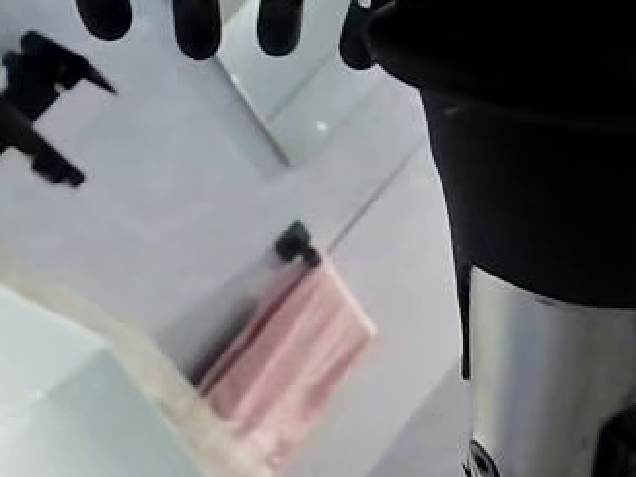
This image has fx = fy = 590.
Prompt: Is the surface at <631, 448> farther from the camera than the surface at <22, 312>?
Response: No

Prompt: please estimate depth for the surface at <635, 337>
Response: Approximately 8.0 cm

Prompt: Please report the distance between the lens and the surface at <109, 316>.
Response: Approximately 72.5 cm

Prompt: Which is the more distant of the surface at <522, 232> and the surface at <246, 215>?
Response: The surface at <246, 215>

